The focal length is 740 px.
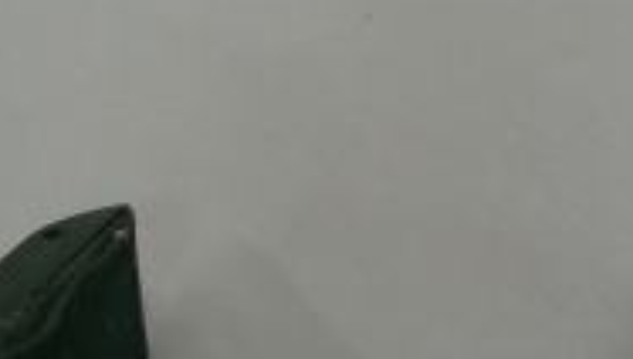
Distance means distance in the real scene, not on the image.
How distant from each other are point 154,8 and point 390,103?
47mm

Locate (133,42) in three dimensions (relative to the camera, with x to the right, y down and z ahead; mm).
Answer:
(-32, -24, 133)

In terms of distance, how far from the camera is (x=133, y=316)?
0.090 metres

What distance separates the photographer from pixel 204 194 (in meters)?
0.117

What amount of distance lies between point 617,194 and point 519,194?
0.051 ft

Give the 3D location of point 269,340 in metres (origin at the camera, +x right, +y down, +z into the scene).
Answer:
(-0.006, 0.023, 0.104)

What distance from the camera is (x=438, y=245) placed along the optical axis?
110mm

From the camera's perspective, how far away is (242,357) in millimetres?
103

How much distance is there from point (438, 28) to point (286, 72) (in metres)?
0.028

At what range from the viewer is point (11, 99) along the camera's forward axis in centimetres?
12.9

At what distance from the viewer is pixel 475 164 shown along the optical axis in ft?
0.382

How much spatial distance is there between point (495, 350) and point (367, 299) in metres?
0.020

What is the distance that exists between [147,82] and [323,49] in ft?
0.100

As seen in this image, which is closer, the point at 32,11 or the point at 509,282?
the point at 509,282

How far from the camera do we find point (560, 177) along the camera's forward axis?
0.114 meters

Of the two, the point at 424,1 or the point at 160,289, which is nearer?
the point at 160,289

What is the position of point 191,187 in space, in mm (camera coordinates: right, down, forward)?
(-19, 1, 118)

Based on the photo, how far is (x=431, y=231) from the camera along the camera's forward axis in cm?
11.1

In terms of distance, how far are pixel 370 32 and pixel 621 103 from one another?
0.148 ft

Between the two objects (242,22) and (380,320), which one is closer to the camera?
(380,320)

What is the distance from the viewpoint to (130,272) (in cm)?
8.7
